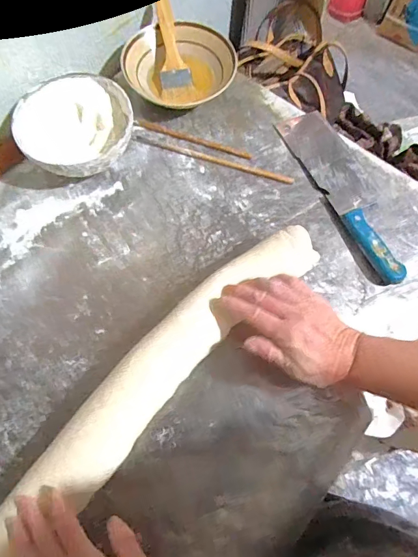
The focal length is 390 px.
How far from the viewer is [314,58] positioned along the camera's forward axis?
0.79 m

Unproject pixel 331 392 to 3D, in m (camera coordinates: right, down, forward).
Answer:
(0.147, 0.136, 0.467)

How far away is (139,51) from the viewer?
577mm

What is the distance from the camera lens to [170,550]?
0.41 m

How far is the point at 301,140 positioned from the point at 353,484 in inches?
39.24

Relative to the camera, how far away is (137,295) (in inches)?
19.82

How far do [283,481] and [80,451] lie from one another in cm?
22.0

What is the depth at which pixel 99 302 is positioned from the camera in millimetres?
503

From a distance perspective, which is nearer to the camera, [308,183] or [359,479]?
[308,183]

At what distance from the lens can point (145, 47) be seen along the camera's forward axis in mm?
579

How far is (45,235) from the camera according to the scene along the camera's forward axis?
528 millimetres

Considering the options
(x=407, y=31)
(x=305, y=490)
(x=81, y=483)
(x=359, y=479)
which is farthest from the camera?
(x=407, y=31)

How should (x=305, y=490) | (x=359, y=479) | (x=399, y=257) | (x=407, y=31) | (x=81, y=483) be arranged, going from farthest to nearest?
(x=407, y=31), (x=359, y=479), (x=399, y=257), (x=305, y=490), (x=81, y=483)

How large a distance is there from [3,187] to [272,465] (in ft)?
1.65

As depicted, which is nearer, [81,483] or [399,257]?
[81,483]

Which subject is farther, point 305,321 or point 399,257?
point 399,257

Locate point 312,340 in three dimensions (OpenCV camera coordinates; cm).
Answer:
(10.2, 6.1, 38.5)

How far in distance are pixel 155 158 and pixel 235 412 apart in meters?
0.36

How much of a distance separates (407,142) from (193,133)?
23.43 inches

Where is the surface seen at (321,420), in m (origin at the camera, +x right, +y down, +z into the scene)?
(0.132, 0.165, 0.457)

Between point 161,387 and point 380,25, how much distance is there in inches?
74.66

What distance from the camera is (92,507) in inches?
16.49

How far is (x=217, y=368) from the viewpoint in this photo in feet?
1.57
